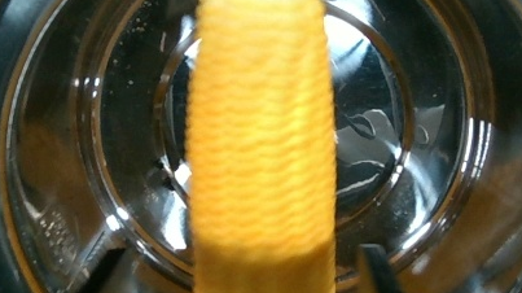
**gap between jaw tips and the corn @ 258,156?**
The corn @ 258,156 lies roughly 1.6in from the fingertips.

